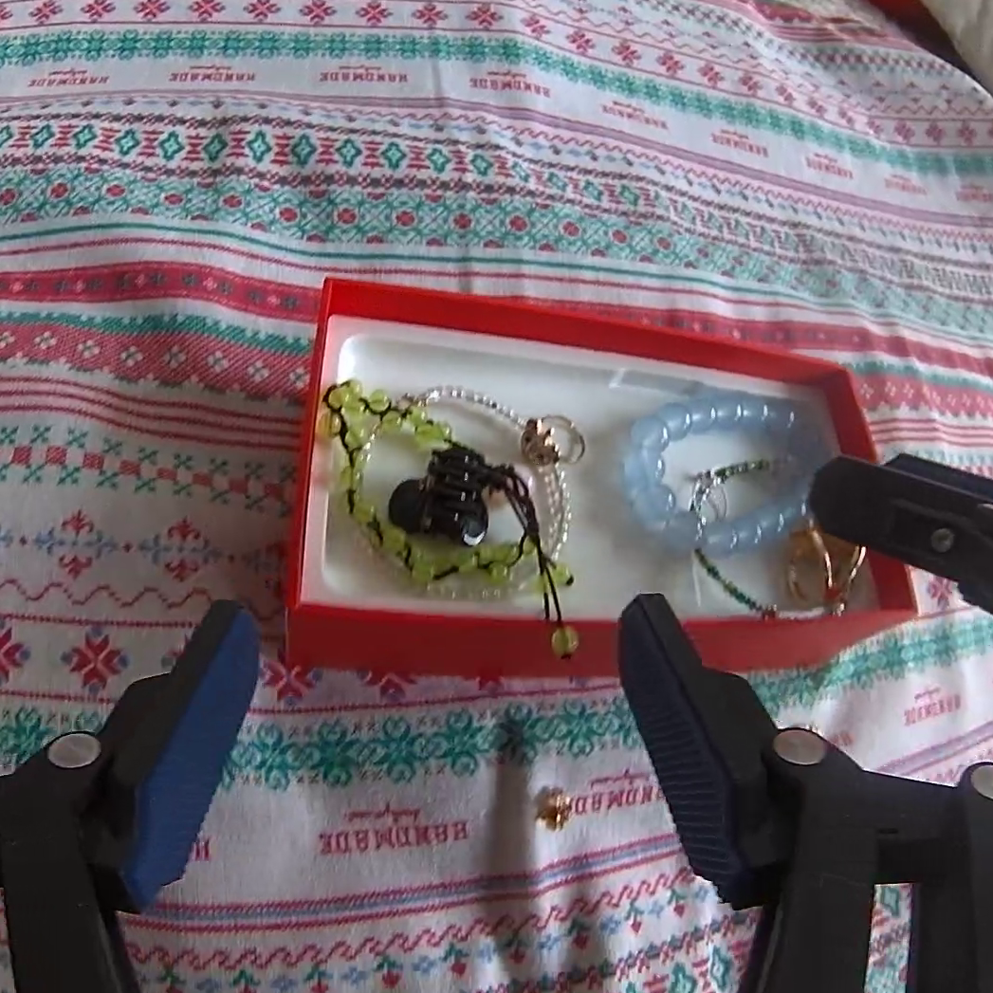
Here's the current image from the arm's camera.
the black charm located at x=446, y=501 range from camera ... 16.6 cm.
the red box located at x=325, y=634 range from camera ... 15.6 cm.
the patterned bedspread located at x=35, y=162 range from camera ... 22.4 cm.
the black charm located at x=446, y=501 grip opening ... 2.1 cm.
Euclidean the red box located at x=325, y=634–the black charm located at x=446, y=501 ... 4.3 cm.
